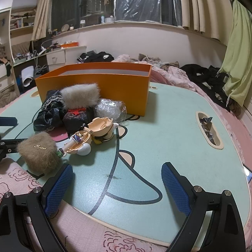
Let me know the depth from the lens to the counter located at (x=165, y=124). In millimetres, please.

194 mm

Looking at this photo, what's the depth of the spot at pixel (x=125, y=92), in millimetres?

178 mm

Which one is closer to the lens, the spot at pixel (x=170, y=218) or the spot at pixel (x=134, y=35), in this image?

The spot at pixel (x=170, y=218)

